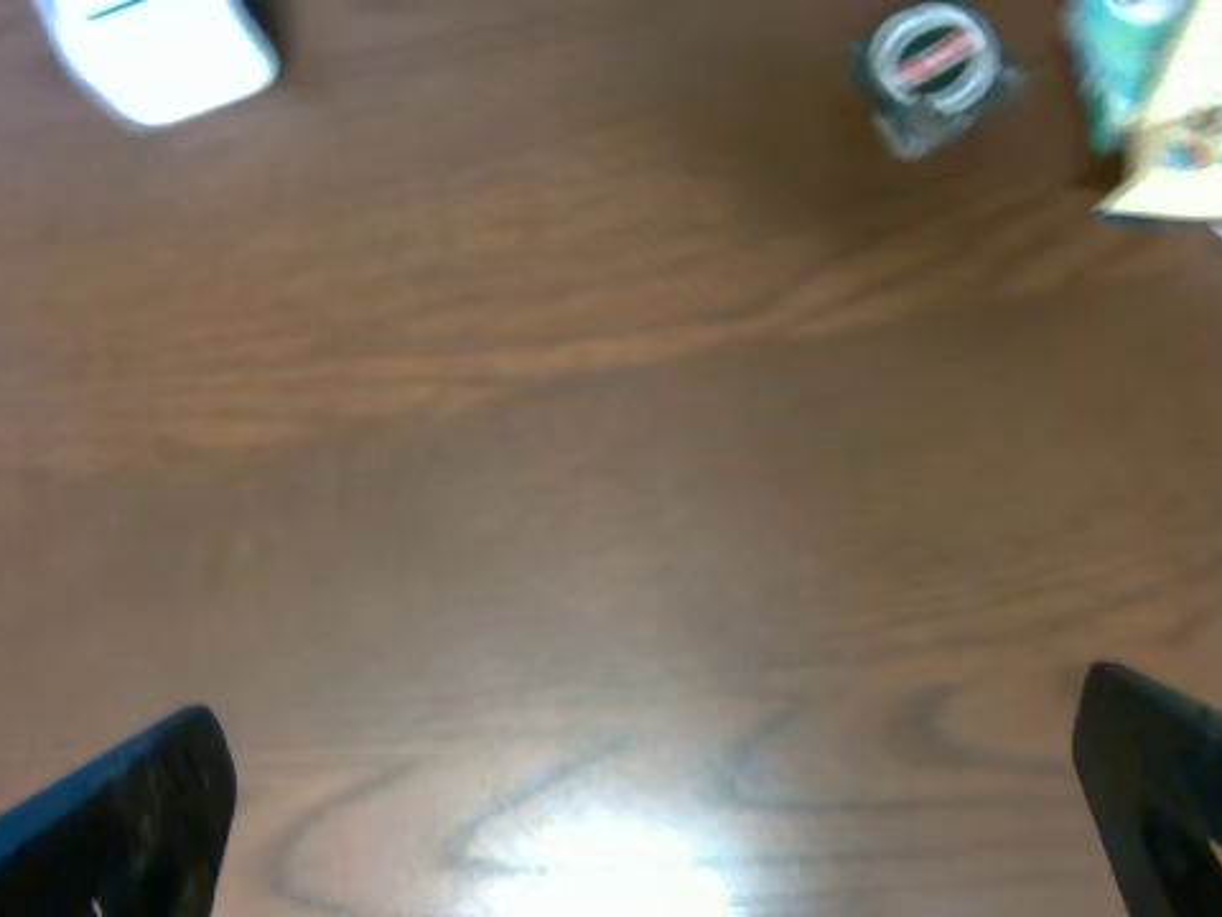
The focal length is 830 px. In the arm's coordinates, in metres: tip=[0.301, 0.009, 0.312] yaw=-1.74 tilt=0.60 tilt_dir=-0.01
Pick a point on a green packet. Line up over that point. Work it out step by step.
Green packet: at (1108, 52)
Where the gripper would land: (701, 631)
Offset right in the picture ≈ 0.199 m
Offset up in the picture ≈ 0.274 m
Picture right, in the arm's axes = (cos(yaw), sin(yaw)) = (cos(-1.74), sin(-1.74)) = (-0.168, -0.986)
Picture up, in the arm's axes = (-sin(yaw), cos(yaw)) = (0.986, -0.168)
Move = offset right × picture right + offset up × picture up = 0.199 × (-0.168, -0.986) + 0.274 × (0.986, -0.168) = (0.237, -0.242) m
Goal = tip + move = (0.301, 0.009) + (0.237, -0.242) = (0.538, -0.233) m
Length of the move = √(0.237² + (-0.242)²) = 0.339 m
Lined up before moving (within 0.02 m)? 0.339 ≥ 0.02, so no
